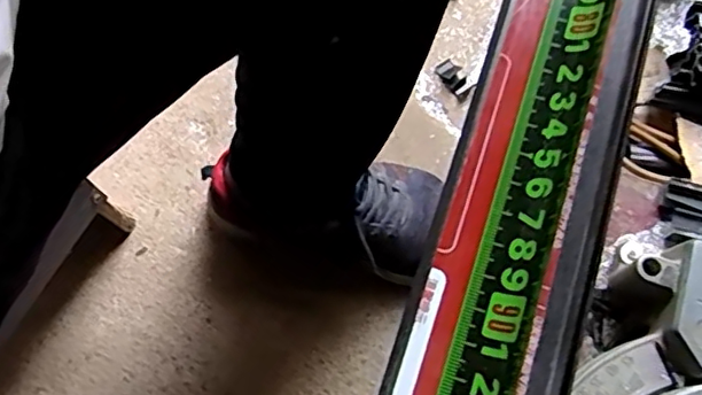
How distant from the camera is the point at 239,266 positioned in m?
0.666

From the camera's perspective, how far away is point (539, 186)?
191 mm

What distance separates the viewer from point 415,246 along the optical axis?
60.6 cm

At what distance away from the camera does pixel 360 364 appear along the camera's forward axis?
62.6 cm

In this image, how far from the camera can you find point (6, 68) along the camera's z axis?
0.889 feet

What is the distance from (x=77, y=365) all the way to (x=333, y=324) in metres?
0.256

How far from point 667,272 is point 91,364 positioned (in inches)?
21.27

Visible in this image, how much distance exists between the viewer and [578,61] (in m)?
0.203

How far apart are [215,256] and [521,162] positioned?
518 millimetres

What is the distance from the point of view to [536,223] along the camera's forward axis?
18.6cm

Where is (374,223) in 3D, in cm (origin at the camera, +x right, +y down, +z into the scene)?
(2.1, 2.4, 59.1)

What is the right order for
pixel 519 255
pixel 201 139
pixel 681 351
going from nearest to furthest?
pixel 519 255, pixel 681 351, pixel 201 139

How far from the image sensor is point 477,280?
185 millimetres

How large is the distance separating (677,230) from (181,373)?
49.6cm

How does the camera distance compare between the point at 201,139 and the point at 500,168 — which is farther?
the point at 201,139

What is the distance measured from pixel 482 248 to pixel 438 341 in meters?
0.030

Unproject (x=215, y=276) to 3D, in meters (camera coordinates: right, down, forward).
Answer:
(-0.139, 0.081, 0.664)

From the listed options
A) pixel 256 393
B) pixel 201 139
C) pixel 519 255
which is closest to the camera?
pixel 519 255

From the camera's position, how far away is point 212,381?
2.067 ft

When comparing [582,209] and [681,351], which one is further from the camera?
[681,351]

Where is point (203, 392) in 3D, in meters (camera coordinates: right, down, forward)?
(-0.143, 0.188, 0.627)

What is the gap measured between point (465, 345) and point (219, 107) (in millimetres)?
595

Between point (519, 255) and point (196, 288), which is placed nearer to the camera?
point (519, 255)
